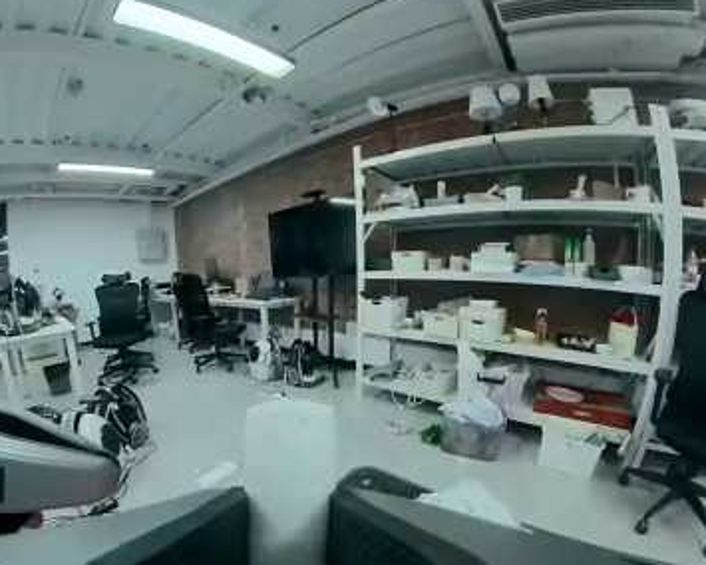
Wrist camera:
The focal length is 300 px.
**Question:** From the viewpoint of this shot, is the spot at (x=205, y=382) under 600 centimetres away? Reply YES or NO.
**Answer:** YES.

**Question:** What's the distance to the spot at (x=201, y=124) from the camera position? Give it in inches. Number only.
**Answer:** 122.0

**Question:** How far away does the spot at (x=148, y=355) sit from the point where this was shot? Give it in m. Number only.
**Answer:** 3.230

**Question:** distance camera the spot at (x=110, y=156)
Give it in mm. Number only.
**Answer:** 3049

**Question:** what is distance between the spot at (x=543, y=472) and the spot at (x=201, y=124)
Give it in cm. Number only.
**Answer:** 432.5

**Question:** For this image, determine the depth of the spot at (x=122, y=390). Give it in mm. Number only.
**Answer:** 1397

